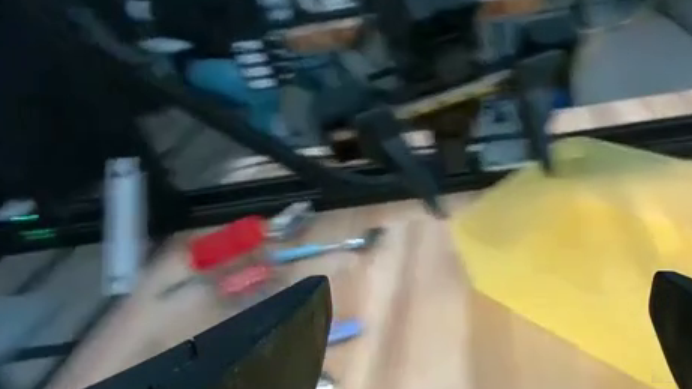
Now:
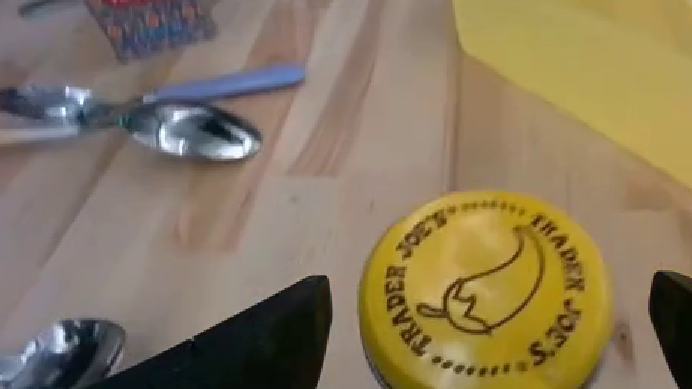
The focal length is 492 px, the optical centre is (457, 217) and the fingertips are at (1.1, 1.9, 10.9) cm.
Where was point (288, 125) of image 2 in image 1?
[354, 371]
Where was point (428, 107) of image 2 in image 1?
[453, 341]
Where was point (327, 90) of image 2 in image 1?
[379, 337]
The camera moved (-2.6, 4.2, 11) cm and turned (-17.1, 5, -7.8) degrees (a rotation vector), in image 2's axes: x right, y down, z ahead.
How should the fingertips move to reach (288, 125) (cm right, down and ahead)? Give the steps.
Same point in image 1: (354, 371)
Lens distortion: small
With the camera's turn undone = (354, 371) rotated by (17.1, -5, 7.8) degrees = (304, 204)
Parallax in y = 204 - 125 = 79 px
Pixels from centre = 204 - 217 = -13 px
Depth = (focal length × move down - pixels from centre × move ahead) / parallax = (492 × 4.2 - (-13) × 11) / 79 = (2066.4 - (-143)) / 79 = 2209.4 / 79 = 28.0 cm
Right of the camera = (x - centre x) × depth / focal length = (288 - 457) × 28.0 / 492 = -9.6 cm
Down from the camera = (y - centre y) × depth / focal length = (125 - 217) × 28.0 / 492 = -5.2 cm
Offset = (right, down, depth) - fingertips = (-9.6, -5.2, 28.0) - (1.1, 1.9, 10.9) = (-10.7, -7.1, 17.1) cm
Between the fingers? no
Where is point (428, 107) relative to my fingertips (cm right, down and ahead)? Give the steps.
Same point in image 1: (453, 341)
Lens distortion: small
With the camera's turn undone = (453, 341) rotated by (17.1, -5, 7.8) degrees = (404, 188)
Parallax in y = 188 - 107 = 81 px
Pixels from centre = 188 - 217 = -29 px
Depth = (focal length × move down - pixels from centre × move ahead) / parallax = (492 × 4.2 - (-29) × 11) / 81 = (2066.4 - (-319)) / 81 = 2385.4 / 81 = 29.4 cm
Right of the camera = (x - centre x) × depth / focal length = (428 - 457) × 29.4 / 492 = -1.7 cm
Down from the camera = (y - centre y) × depth / focal length = (107 - 217) × 29.4 / 492 = -6.6 cm
Offset = (right, down, depth) - fingertips = (-1.7, -6.6, 29.4) - (1.1, 1.9, 10.9) = (-2.8, -8.5, 18.5) cm
Between the fingers? no
